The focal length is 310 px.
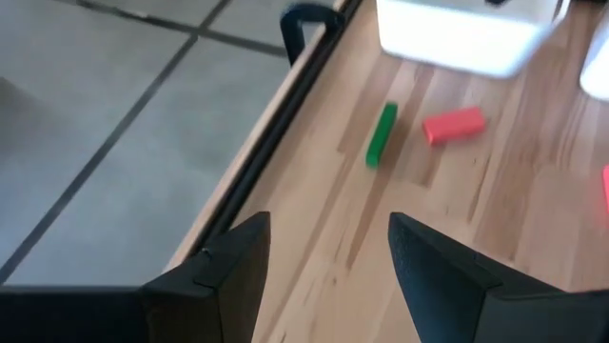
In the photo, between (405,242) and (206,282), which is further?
(405,242)

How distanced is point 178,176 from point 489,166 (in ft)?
4.640

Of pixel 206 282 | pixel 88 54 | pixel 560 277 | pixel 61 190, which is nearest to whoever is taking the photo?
pixel 206 282

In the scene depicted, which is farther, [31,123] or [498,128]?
[31,123]

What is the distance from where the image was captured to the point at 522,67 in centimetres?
37.9

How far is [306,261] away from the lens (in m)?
0.322

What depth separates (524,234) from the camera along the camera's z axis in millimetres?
296

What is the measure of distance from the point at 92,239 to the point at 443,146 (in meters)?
1.606

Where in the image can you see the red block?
(453,124)

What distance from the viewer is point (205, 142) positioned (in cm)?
154.9

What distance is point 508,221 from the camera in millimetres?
303

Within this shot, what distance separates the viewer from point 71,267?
137.6 cm

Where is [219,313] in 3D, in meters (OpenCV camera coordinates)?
(-0.017, 0.027, 0.060)

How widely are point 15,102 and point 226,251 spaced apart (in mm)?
2727

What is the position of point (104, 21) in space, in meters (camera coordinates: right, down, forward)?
(-1.492, -1.125, 2.247)

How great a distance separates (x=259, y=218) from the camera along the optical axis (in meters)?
0.098

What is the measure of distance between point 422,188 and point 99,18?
2.821 metres

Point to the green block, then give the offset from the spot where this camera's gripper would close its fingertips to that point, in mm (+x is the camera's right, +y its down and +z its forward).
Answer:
(382, 135), offset (74, -62, 235)

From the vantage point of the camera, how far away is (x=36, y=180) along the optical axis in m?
1.652
